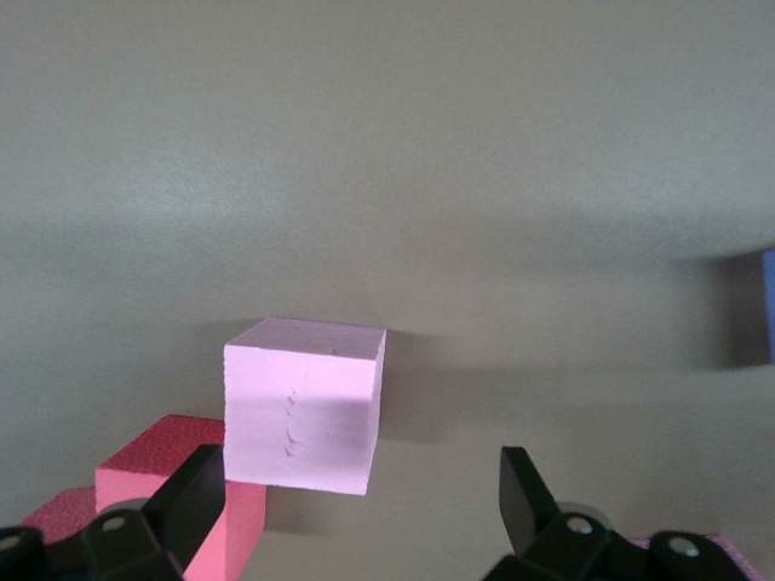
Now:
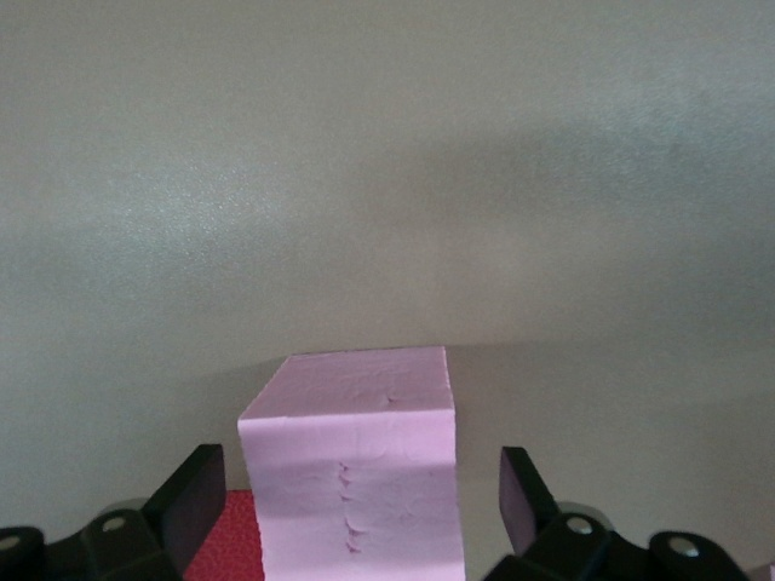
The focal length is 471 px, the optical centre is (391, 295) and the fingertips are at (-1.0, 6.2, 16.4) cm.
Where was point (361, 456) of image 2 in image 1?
[306, 385]
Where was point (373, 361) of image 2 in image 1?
[330, 329]
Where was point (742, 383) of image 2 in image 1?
[605, 394]
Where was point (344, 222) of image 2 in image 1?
[327, 223]
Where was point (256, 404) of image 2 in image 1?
[238, 339]
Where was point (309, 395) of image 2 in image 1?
[278, 339]
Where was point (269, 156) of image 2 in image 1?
[279, 165]
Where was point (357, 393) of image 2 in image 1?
[313, 344]
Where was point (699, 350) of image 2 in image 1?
[575, 364]
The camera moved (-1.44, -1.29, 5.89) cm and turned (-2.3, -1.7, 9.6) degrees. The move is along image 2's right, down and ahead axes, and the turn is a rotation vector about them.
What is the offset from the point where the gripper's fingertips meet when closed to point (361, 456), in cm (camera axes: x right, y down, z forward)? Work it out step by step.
Same point in image 1: (306, 385)
Lens distortion: small
Corrected for the turn = (306, 385) rotated by (2.3, 1.7, -9.6) degrees = (335, 377)
Disparity in y = 377 − 456 = -79 px
Pixels from centre = 377 − 295 = 82 px
Depth = (focal length × move down − pixels from centre × move ahead) ÷ disparity = (471 × (-1.29) − 82 × 5.89) ÷ (-79) = (-607.59 − 482.98) ÷ (-79) = -1090.57 ÷ (-79) = 13.8 cm
Right of the camera = (x − centre x) × depth ÷ focal length = (361 − 391) × 13.8 ÷ 471 = -0.9 cm
Down from the camera = (y − centre y) × depth ÷ focal length = (456 − 295) × 13.8 ÷ 471 = 4.7 cm
Offset = (right, down, depth) − fingertips = (-0.9, 4.7, 13.8) − (-1.0, 6.2, 16.4) = (0.1, -1.5, -2.6) cm
Between the fingers? maybe
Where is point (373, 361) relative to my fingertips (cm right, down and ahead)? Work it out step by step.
Same point in image 1: (330, 329)
Lens distortion: small
Corrected for the turn = (330, 329) rotated by (2.3, 1.7, -9.6) degrees = (349, 319)
Disparity in y = 319 − 361 = -42 px
Pixels from centre = 319 − 295 = 24 px
Depth = (focal length × move down − pixels from centre × move ahead) ÷ disparity = (471 × (-1.29) − 24 × 5.89) ÷ (-42) = (-607.59 − 141.36) ÷ (-42) = -748.95 ÷ (-42) = 17.8 cm
Right of the camera = (x − centre x) × depth ÷ focal length = (373 − 391) × 17.8 ÷ 471 = -0.7 cm
Down from the camera = (y − centre y) × depth ÷ focal length = (361 − 295) × 17.8 ÷ 471 = 2.5 cm
Offset = (right, down, depth) − fingertips = (-0.7, 2.5, 17.8) − (-1.0, 6.2, 16.4) = (0.3, -3.7, 1.4) cm
Between the fingers? no
